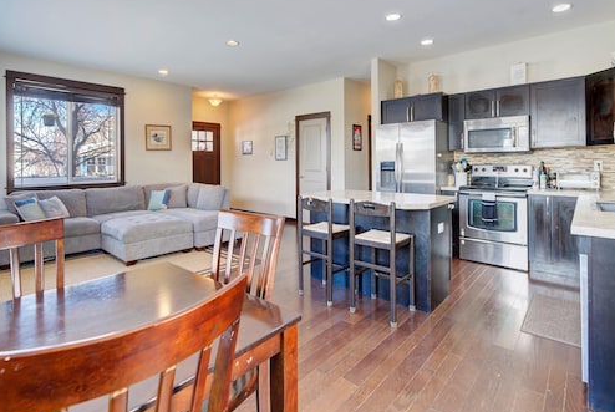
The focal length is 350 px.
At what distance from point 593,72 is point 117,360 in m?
5.20

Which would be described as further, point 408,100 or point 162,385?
point 408,100

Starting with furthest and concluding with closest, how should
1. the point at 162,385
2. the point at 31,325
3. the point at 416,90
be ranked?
the point at 416,90, the point at 31,325, the point at 162,385

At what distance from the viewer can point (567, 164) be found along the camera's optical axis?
4.24 metres

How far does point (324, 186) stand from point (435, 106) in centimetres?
255

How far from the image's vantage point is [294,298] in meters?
3.23

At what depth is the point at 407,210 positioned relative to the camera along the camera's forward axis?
119 inches

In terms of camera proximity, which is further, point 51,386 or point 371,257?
point 371,257

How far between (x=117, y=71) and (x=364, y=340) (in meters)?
5.50

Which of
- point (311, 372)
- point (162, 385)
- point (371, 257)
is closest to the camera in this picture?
point (162, 385)

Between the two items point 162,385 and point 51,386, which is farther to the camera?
point 162,385

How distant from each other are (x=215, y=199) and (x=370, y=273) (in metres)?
2.97

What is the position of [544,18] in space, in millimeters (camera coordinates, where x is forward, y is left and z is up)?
(3717, -2488, 1985)

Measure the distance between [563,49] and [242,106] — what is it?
19.5 feet

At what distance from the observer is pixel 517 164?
449cm

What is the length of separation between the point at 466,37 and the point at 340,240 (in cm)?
295

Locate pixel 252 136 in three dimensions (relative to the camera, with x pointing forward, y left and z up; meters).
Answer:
(7.82, 1.25, 1.58)

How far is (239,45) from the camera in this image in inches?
173

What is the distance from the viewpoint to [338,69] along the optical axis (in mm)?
5592

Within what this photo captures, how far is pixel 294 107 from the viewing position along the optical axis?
6.96 metres

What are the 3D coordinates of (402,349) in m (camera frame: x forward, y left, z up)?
(2.40, -0.62, -0.93)

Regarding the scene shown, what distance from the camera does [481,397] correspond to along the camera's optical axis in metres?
1.94

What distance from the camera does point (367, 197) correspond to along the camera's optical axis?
129 inches
